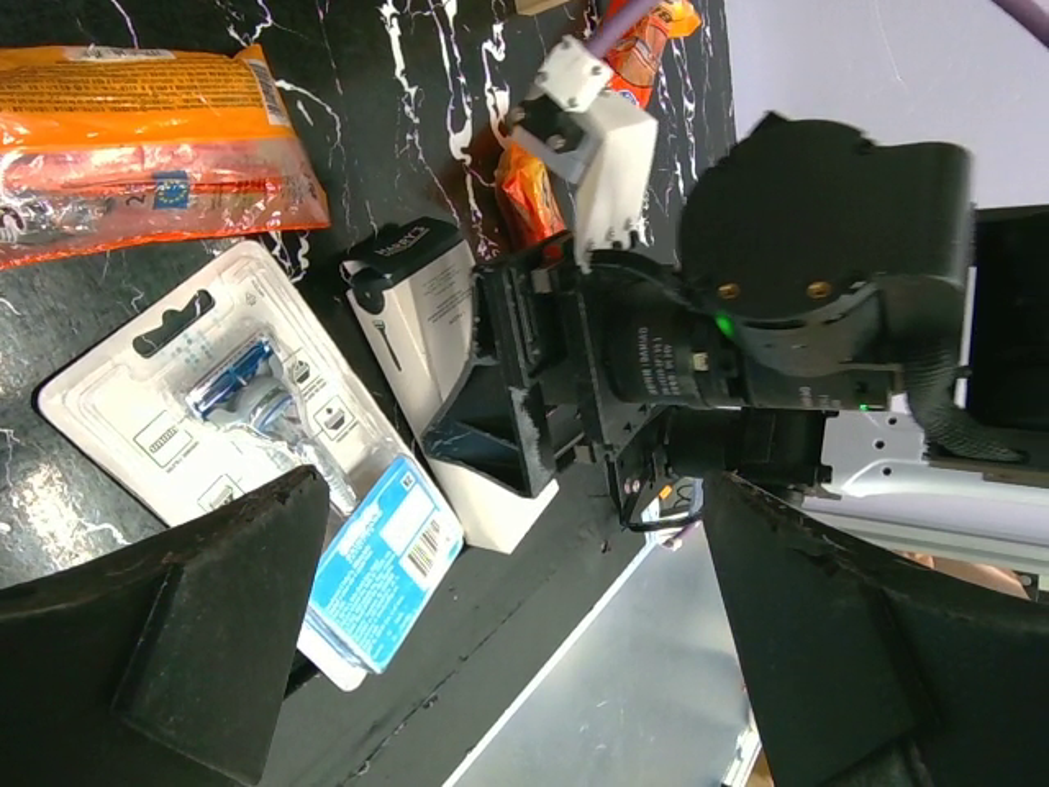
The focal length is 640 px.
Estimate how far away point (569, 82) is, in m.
0.23
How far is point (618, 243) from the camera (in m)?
0.26
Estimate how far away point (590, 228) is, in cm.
24.7
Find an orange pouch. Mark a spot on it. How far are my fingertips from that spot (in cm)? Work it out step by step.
Where the fingertips would meet: pixel (518, 482), depth ~ 14.9 cm
Orange pouch: pixel (133, 146), depth ~ 20.2 cm
Forward = object depth - fingertip depth = 20.2 - 14.9 = 5.3 cm
Right of the fingertips ~ -12.4 cm
Down from the fingertips ~ -10.0 cm
Straight-line distance = sqrt(forward**2 + right**2 + down**2) = sqrt(5.3**2 + (-12.4)**2 + (-10.0)**2) = 16.8 cm
